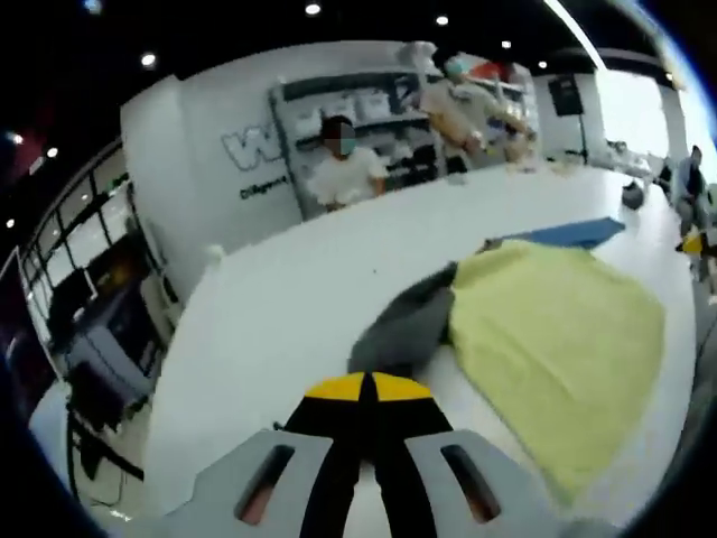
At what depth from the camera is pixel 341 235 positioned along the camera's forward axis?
32.97 inches

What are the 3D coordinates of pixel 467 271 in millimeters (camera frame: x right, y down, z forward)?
(173, 2, 375)

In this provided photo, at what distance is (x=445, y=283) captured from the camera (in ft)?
1.230

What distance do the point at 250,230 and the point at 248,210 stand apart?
21.2 cm

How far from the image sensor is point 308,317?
418 mm

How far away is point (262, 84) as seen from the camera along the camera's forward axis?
1775mm

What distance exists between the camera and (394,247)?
62.8cm

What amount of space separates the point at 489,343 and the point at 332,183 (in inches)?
58.46

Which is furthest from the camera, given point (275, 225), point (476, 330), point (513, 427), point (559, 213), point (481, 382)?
point (275, 225)

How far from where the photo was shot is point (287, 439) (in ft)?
0.188

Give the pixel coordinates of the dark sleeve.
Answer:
(407,323)

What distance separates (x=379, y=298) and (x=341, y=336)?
0.358 ft

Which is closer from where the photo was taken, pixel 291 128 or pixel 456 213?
pixel 456 213

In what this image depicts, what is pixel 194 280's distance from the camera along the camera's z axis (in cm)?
202.9

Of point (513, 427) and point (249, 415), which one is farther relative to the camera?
point (249, 415)

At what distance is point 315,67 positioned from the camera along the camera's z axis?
1.904 meters

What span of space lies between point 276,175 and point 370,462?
2524mm

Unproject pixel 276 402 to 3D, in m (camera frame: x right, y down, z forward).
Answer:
(-0.113, 0.169, 0.257)
